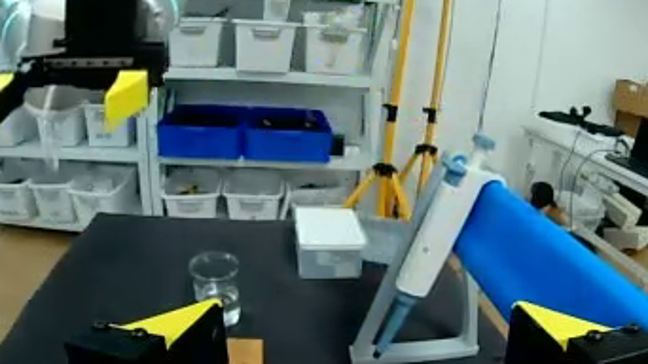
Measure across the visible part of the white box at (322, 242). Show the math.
Physical size ~ 10.2 cm
Edge pixels: (298, 242), (364, 242)
Apparent size = 364 - 298 = 66 px
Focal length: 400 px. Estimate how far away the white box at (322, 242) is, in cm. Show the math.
Distance from the camera = focal length * physical size / apparent size = 400 * 10.2 / 66 = 61.8 cm
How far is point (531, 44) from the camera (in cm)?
259.9
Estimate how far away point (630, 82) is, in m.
2.633
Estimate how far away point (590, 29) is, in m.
2.679
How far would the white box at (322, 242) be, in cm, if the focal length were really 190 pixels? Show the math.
Distance from the camera = focal length * physical size / apparent size = 190 * 10.2 / 66 = 29.4 cm
